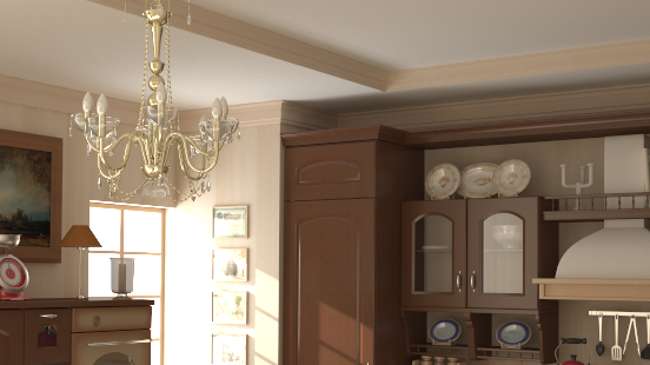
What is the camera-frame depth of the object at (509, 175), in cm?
570.1
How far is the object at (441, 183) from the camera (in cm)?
594.4
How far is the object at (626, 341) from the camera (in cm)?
545.2
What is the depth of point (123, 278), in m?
5.520
